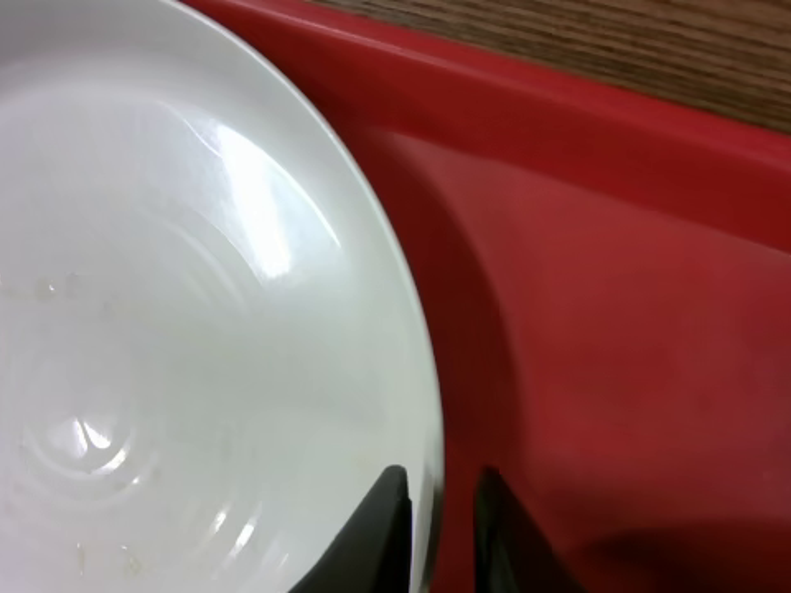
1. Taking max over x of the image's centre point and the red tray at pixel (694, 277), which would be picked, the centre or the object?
the object
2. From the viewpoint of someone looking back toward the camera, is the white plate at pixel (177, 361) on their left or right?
right
